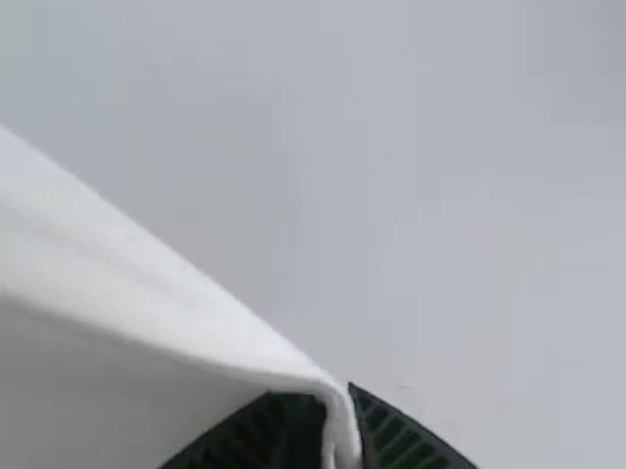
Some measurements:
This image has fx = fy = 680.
Operator: Looking at this photo, is pixel (x=288, y=433) or pixel (x=620, y=96) farther from where the picture was taken?
Options: pixel (x=620, y=96) | pixel (x=288, y=433)
Robot: pixel (x=620, y=96)
Operator: Are the camera and pixel (x=265, y=124) separated by more than 30 in?
Options: Yes | No
Robot: No
Operator: What's the length of the vector from pixel (x=533, y=340) to pixel (x=620, y=96)?
Options: 10.3 in | 2.8 in | 5.3 in
Robot: 5.3 in
Operator: what is distance of pixel (x=334, y=69) to the camera
Options: 12.0 in | 19.9 in
Robot: 12.0 in
Operator: Would you say pixel (x=206, y=60) lies more than 7 in from where the camera is?
Options: Yes | No
Robot: Yes
Operator: How far does the camera sit from pixel (x=381, y=37)?
Options: 12.1 in | 22.3 in | 6.6 in
Robot: 12.1 in
Operator: How far is it from pixel (x=265, y=124) over to pixel (x=288, y=433)?
Options: 8.2 in | 5.7 in
Robot: 8.2 in
Operator: Can you measure pixel (x=381, y=37) to pixel (x=206, y=60)?
Options: 3.1 in | 6.3 in | 4.4 in | 2.1 in
Robot: 3.1 in
